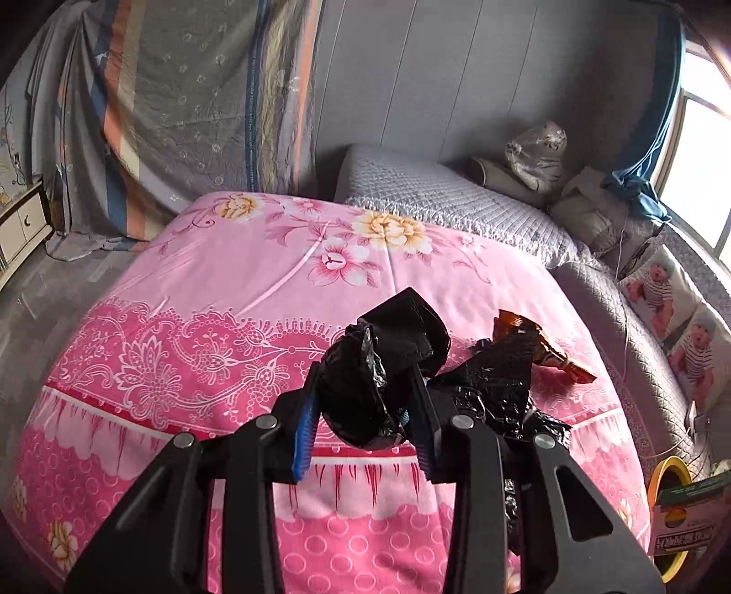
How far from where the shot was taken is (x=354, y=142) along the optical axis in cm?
155.7

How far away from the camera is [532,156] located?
4.534 feet

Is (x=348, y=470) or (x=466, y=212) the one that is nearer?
(x=348, y=470)

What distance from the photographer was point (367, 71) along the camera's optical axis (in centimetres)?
124.6

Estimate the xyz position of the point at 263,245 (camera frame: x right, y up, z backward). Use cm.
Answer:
(-13.5, 6.9, -35.1)

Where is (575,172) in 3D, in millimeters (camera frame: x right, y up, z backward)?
(1559, 927, -1493)

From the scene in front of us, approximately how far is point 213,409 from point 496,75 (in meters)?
2.084

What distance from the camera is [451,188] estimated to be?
1.243 meters

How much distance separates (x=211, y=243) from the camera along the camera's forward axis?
33.5 centimetres

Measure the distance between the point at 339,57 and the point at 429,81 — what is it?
1.837 ft

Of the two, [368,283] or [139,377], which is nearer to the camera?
[139,377]

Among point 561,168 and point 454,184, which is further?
point 561,168

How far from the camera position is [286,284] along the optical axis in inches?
12.06

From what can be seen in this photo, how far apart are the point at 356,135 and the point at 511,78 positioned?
1151mm

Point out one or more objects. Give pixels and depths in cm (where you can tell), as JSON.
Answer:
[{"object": "crumpled black bag", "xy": [379, 379]}, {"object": "pink bed", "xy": [219, 283], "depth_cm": 28.5}]

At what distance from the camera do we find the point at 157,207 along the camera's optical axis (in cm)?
111.4

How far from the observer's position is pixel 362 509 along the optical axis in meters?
0.155

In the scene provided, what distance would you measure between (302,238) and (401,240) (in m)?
0.151
